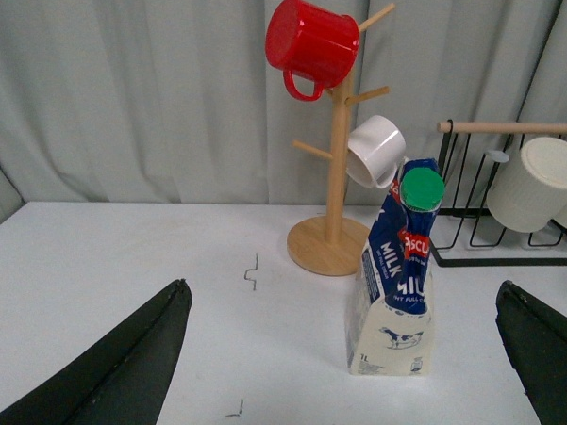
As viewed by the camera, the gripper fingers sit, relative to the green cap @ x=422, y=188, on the left.
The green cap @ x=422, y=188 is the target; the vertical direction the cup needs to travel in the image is down.
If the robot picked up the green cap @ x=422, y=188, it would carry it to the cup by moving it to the left in the frame.
